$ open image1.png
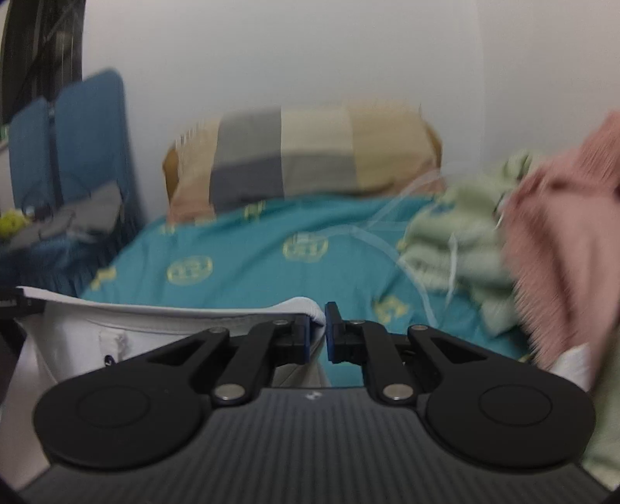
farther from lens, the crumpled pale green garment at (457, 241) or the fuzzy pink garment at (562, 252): The crumpled pale green garment
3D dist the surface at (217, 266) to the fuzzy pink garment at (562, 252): 424 millimetres
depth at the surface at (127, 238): 790 millimetres
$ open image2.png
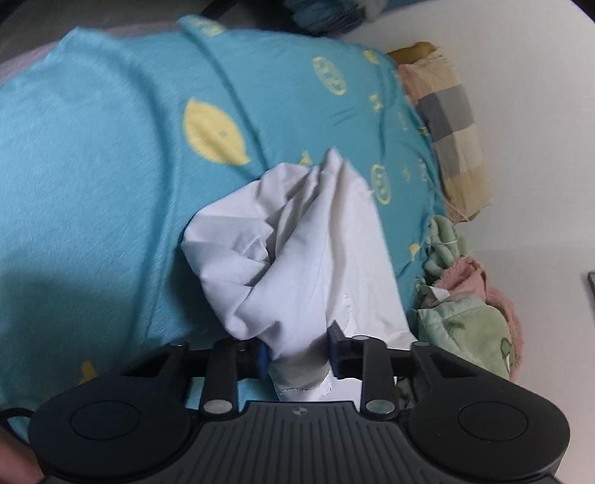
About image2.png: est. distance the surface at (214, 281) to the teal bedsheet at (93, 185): 88 millimetres
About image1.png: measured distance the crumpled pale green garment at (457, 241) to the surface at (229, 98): 782 millimetres
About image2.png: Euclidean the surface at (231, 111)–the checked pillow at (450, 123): 953 millimetres
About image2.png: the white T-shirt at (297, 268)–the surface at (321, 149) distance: 216 millimetres
